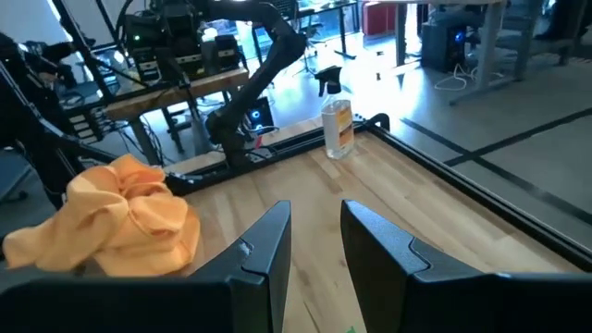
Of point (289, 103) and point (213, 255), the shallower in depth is point (213, 255).
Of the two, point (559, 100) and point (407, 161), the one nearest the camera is point (407, 161).
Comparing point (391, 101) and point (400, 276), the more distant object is point (391, 101).
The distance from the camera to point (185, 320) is 3 cm.
